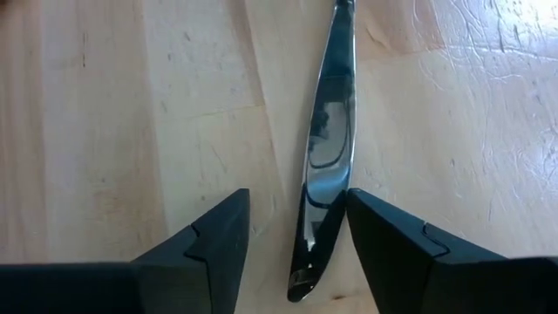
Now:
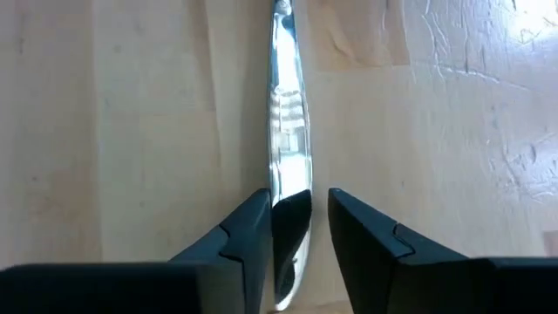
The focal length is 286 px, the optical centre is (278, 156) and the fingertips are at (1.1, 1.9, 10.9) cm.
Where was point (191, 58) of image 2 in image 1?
[236, 58]
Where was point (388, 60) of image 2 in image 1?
[423, 46]
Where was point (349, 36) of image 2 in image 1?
[384, 27]
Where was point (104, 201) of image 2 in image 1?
[166, 198]
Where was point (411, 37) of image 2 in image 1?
[443, 22]
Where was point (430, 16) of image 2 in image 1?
[459, 2]
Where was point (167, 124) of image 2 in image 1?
[220, 121]
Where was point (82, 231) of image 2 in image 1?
[148, 227]
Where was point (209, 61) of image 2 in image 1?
[255, 60]
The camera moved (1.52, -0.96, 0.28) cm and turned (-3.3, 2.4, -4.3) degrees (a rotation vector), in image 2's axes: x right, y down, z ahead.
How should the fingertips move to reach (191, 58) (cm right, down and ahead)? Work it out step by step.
In image 1: (236, 58)
Lens distortion: small
Without the rotation = (236, 58) rotated by (3.3, -2.4, 4.3) degrees = (231, 35)
Parallax in x = 231 − 191 = 40 px
Pixels from centre = 231 − 278 = -47 px
Depth = (focal length × move right − pixels from centre × move ahead) / parallax = (286 × 1.52 − (-47) × 0.28) / 40 = (434.72 − (-13.16)) / 40 = 447.88 / 40 = 11.2 cm
Right of the camera = (x − centre x) × depth / focal length = (191 − 278) × 11.2 / 286 = -3.4 cm
Down from the camera = (y − centre y) × depth / focal length = (58 − 156) × 11.2 / 286 = -3.8 cm
From the fingertips = (right, down, depth) − fingertips = (-3.4, -3.8, 11.2) − (1.1, 1.9, 10.9) = (-4.5, -5.7, 0.3) cm
Between the fingers? no
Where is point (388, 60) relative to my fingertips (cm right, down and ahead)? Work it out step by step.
In image 1: (423, 46)
Lens distortion: small
Without the rotation = (423, 46) rotated by (3.3, -2.4, 4.3) degrees = (420, 40)
Parallax in x = 420 − 388 = 32 px
Pixels from centre = 420 − 278 = 142 px
Depth = (focal length × move right − pixels from centre × move ahead) / parallax = (286 × 1.52 − 142 × 0.28) / 32 = (434.72 − 39.76) / 32 = 394.96 / 32 = 12.3 cm
Right of the camera = (x − centre x) × depth / focal length = (388 − 278) × 12.3 / 286 = 4.7 cm
Down from the camera = (y − centre y) × depth / focal length = (60 − 156) × 12.3 / 286 = -4.1 cm
From the fingertips = (right, down, depth) − fingertips = (4.7, -4.1, 12.3) − (1.1, 1.9, 10.9) = (3.6, -6.0, 1.4) cm
Between the fingers? no
